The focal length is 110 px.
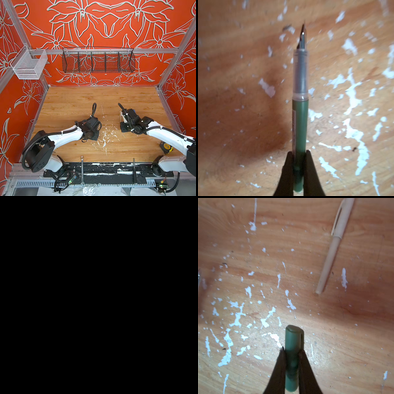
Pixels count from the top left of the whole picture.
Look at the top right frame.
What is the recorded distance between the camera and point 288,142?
122mm

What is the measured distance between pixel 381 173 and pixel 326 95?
0.126m

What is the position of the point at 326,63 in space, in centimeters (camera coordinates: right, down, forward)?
(3.2, -3.5, 11.6)

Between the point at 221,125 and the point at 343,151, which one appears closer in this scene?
the point at 221,125

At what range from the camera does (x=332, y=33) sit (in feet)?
0.372

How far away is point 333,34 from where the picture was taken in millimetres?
114

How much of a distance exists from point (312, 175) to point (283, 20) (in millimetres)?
123

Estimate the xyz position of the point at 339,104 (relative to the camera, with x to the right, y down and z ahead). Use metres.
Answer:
(0.050, 0.006, 0.125)

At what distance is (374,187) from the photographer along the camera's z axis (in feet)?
0.485

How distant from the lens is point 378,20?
0.389ft

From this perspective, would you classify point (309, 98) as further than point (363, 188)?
No

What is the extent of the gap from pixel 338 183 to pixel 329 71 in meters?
0.127

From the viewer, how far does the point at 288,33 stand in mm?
107

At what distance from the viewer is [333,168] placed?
135 millimetres

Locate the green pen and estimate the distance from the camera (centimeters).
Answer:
(300, 122), 7.9 centimeters

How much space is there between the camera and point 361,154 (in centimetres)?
13.8

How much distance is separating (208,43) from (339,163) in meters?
0.182

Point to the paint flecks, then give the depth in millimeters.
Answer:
(353, 95), 126 millimeters
